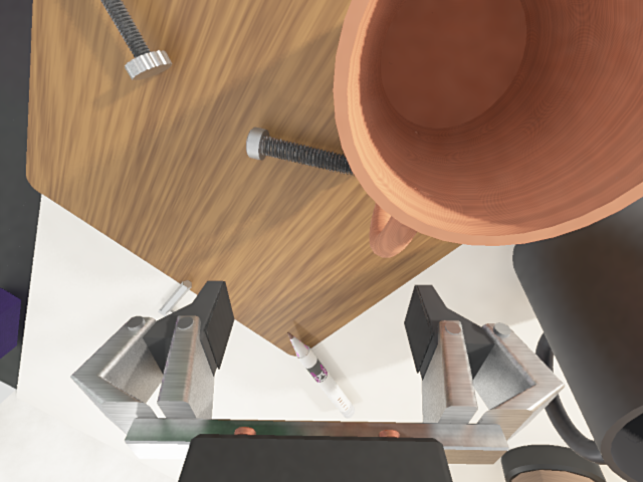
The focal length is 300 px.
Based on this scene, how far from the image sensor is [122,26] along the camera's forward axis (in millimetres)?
159

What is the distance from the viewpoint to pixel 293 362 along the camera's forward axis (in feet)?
1.069

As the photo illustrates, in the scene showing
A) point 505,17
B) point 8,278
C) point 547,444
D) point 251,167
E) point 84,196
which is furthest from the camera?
point 8,278

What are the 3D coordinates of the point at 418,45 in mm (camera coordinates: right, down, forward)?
(47, -94, 145)

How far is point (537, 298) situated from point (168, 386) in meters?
0.177

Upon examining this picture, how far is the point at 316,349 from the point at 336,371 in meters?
0.036

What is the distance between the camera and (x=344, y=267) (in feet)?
0.777

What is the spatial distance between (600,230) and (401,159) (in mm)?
113

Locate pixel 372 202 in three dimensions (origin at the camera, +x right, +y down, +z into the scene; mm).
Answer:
(34, -26, 200)

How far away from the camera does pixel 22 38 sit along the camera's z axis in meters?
1.006

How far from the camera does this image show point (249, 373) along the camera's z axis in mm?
359

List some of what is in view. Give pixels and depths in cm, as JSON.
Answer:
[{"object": "marker", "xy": [323, 377], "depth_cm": 30.5}, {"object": "bolt", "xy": [293, 152], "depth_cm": 17.9}, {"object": "mug", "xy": [490, 115], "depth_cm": 14.4}, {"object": "hex key", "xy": [175, 298], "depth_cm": 29.6}]

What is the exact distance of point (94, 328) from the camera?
0.385 metres

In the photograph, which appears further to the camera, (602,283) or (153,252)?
(153,252)

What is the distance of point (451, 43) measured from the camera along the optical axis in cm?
14.2

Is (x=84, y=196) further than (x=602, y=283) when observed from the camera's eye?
Yes

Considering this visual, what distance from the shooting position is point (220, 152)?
0.673 feet

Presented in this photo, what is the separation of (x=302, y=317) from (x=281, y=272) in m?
0.055
